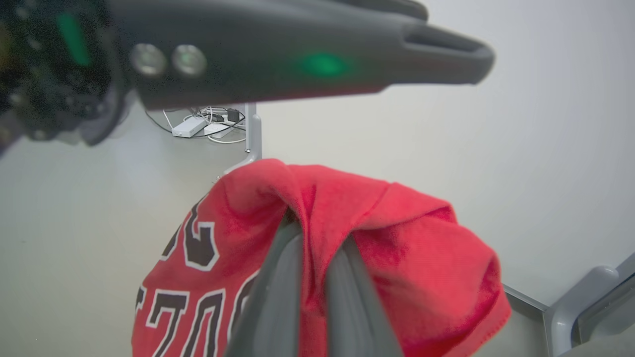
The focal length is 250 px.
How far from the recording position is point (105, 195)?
0.761 metres

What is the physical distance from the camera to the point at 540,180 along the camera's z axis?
0.446 meters

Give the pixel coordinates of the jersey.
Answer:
(397, 238)

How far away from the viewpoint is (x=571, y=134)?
0.394 m

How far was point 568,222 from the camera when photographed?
0.444 m

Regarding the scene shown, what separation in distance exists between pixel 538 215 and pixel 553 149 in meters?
0.140

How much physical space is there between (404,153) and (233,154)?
74.6 cm

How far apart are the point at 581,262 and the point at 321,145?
0.637 m

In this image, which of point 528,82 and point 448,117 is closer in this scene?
point 528,82

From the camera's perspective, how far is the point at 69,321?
45.7 cm

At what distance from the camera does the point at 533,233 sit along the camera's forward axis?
0.488 m

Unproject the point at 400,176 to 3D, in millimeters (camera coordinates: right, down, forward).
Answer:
(212, -2, 612)

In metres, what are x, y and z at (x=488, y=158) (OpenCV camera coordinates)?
(0.350, -0.038, 0.484)

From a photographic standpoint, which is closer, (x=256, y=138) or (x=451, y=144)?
(x=451, y=144)

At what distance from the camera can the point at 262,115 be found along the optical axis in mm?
817

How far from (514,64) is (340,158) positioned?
0.426 metres

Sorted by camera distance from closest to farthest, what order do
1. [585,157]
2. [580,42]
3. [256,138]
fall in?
1. [580,42]
2. [585,157]
3. [256,138]

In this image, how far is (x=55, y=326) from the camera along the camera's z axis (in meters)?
0.436
